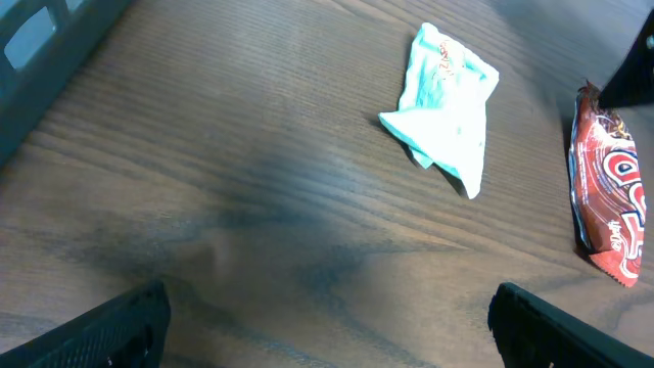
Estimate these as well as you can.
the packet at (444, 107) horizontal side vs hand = right
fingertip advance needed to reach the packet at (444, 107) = 15.1 centimeters
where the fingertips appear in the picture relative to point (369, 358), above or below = above
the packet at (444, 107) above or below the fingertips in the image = above
